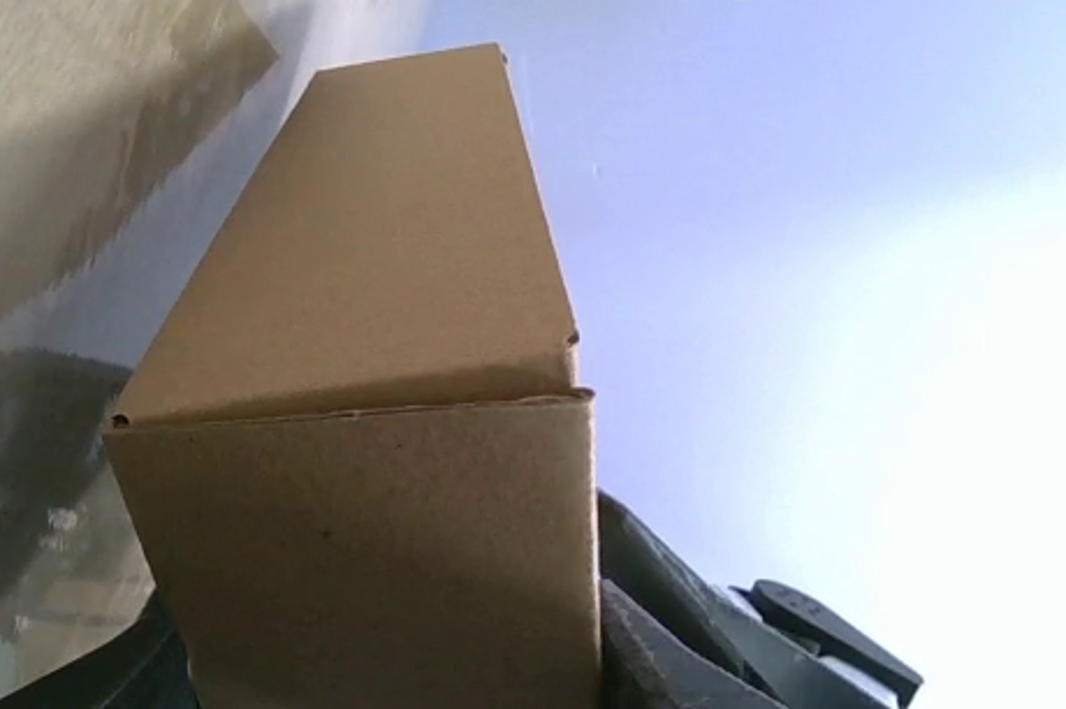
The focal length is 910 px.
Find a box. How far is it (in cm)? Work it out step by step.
Position in the image: (351, 432)
Opposite edges: (123, 492), (591, 470)
Size in pixels = √((591 - 123)² + (492 - 470)²) = 469 px
Real size ≈ 5.0 cm
Depth = focal length × real size / size in pixels = 910 × 5.0 / 469 = 9.7 cm
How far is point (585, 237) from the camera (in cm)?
75.2
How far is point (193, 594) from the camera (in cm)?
10.3
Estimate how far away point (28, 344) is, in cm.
12.7
